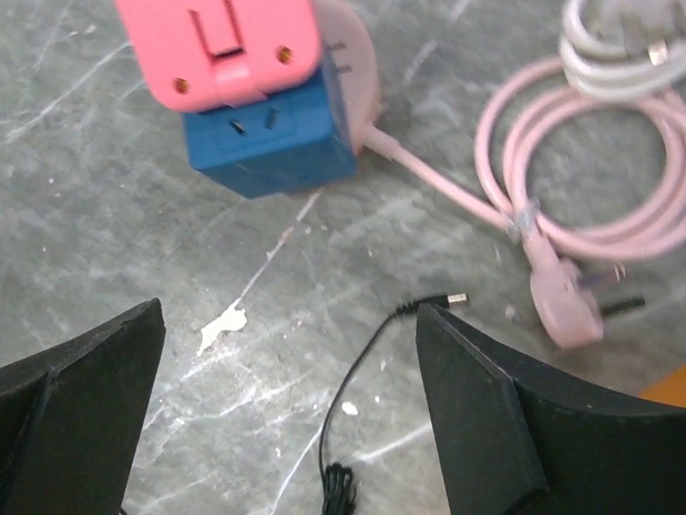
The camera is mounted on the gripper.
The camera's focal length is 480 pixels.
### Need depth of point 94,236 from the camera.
28.7 cm

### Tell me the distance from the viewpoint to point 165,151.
28.4 cm

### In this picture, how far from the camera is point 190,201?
27.8 cm

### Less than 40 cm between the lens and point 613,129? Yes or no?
yes

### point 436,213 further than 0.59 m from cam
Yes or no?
no

